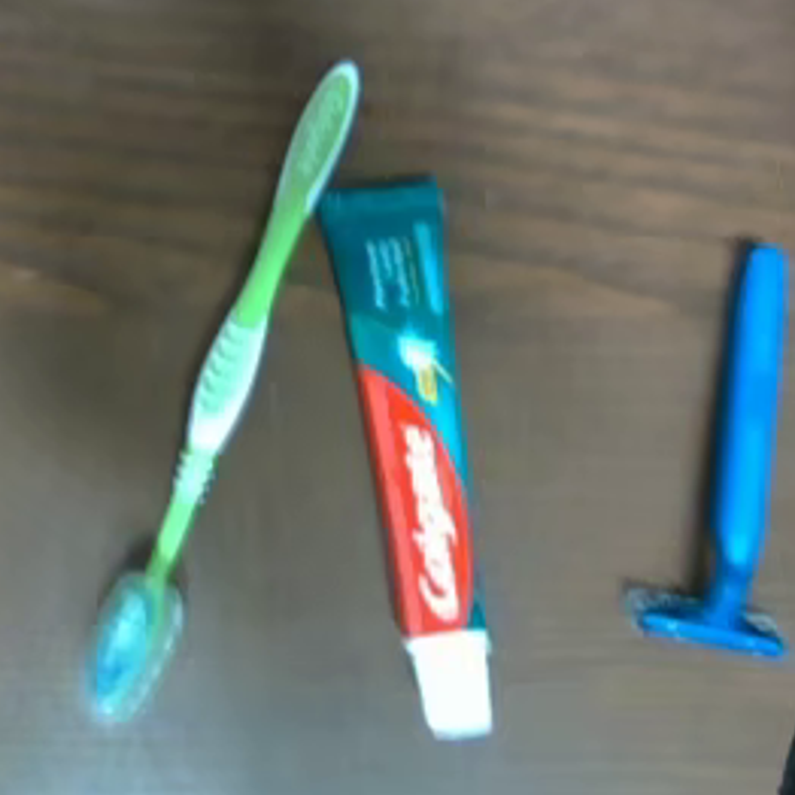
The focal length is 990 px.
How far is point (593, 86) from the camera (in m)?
0.29
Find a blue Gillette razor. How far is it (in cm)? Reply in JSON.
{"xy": [711, 620], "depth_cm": 26.1}
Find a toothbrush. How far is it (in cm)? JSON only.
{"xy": [141, 620], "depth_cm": 24.0}
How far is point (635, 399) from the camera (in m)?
0.28
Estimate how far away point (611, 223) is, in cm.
28.6
